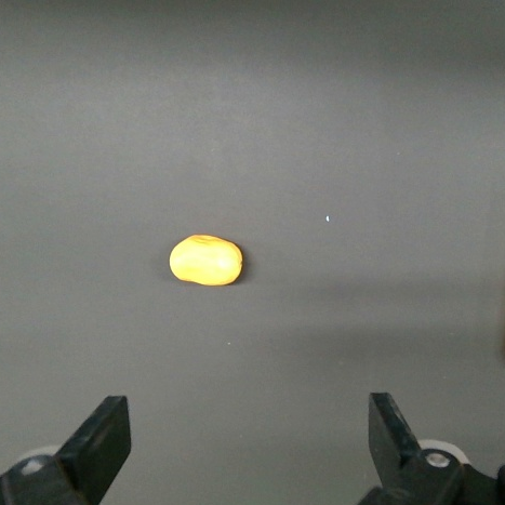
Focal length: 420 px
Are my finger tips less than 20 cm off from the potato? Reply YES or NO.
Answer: NO.
